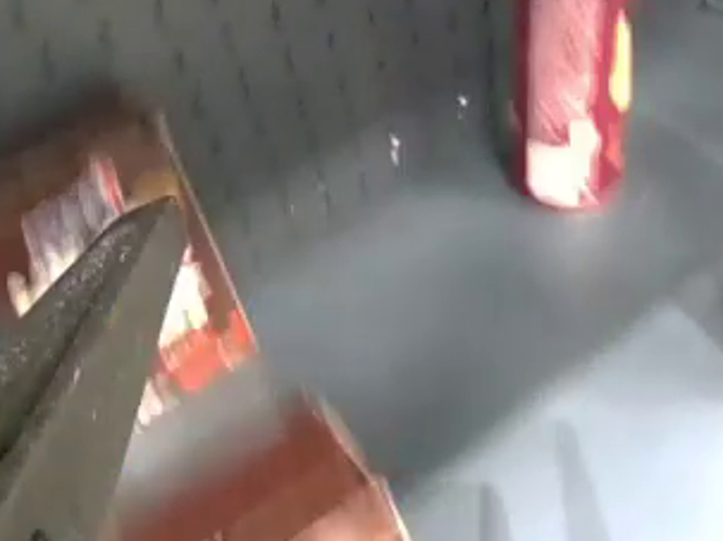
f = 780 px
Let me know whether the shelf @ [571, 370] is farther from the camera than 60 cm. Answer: no
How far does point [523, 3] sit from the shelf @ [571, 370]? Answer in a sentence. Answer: The vector from the shelf @ [571, 370] to point [523, 3] has a length of 17.4 cm.
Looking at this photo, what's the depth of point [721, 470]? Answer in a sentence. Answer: From where the picture was taken, point [721, 470] is about 33.5 cm away.
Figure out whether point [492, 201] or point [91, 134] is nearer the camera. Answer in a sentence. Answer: Between point [492, 201] and point [91, 134], the nearer to the camera turns out to be point [91, 134].
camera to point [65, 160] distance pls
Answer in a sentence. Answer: Looking through the camera, point [65, 160] is about 29.8 cm away.
